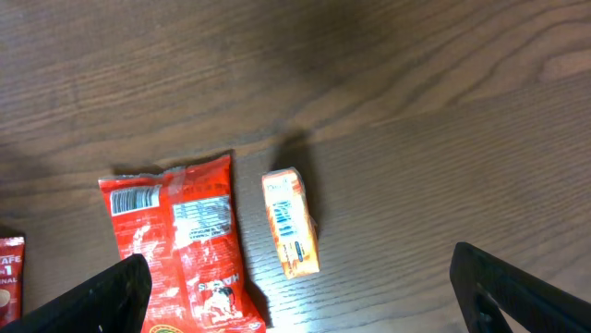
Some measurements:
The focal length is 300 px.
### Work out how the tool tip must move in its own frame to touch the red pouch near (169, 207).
Left by 9.6 cm, down by 5.5 cm, forward by 12.5 cm

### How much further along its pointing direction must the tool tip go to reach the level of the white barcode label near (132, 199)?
13.0 cm

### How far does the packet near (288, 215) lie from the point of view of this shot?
20.8 cm

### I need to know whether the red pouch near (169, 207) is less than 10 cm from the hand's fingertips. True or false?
False

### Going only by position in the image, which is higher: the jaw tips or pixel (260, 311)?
The jaw tips

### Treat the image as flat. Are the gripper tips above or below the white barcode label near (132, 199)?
Below

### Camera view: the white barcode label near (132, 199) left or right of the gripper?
Left

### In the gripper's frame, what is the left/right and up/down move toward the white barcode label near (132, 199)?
Left by 12.7 cm, down by 5.1 cm

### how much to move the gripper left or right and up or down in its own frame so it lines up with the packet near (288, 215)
Left by 0.4 cm, down by 4.7 cm

